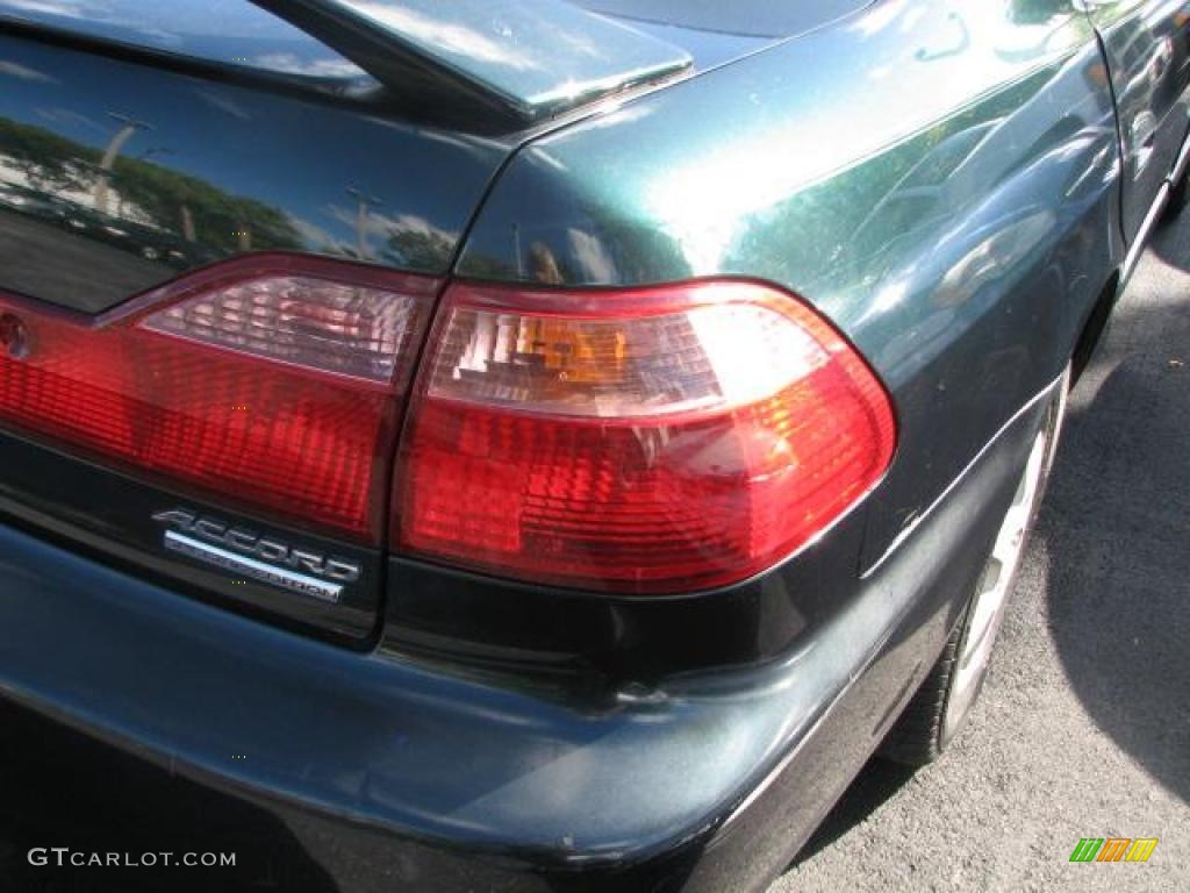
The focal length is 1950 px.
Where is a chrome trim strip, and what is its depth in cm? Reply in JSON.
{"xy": [252, 568], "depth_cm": 139.0}
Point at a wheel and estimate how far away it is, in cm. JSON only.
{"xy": [977, 615], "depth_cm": 200.4}
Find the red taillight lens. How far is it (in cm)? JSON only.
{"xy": [633, 435], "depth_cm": 131.9}
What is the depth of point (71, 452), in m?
1.448
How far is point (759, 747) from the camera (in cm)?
137.7
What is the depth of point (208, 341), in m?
1.357
